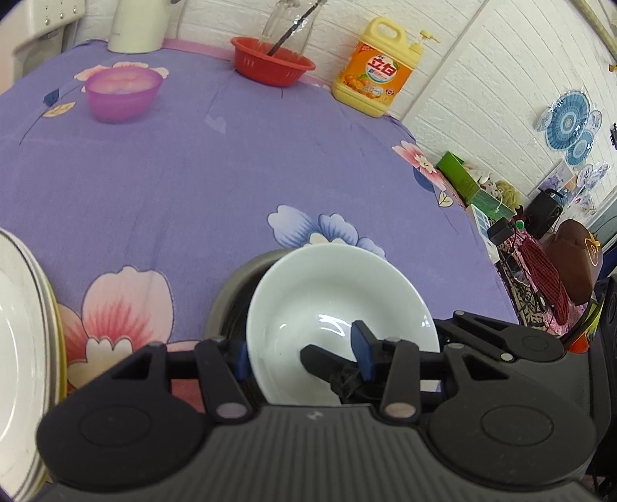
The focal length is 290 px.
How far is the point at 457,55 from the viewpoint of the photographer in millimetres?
581

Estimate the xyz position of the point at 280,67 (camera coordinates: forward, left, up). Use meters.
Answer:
(0.437, 0.069, 0.343)

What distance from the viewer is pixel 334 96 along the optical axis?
595 mm

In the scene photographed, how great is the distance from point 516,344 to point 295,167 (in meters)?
0.29

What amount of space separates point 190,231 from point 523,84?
41.32 inches

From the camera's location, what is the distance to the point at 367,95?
576 millimetres

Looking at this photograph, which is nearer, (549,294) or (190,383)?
(190,383)

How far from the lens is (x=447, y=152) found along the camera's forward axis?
864mm

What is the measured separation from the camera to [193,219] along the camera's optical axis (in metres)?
0.22

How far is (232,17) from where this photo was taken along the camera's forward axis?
0.46 metres

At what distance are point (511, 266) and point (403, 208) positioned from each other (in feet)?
1.77

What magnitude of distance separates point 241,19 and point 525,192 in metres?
1.32

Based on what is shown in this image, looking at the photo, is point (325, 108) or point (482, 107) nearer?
point (325, 108)

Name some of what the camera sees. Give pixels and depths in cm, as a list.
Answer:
- grey metal bowl (231,293): 14.1 cm

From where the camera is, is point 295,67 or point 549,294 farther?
point 549,294

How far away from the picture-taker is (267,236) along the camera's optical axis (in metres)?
0.24

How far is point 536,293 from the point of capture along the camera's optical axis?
0.68 m

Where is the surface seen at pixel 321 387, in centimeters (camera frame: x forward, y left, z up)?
(15.3, -0.2, -7.4)
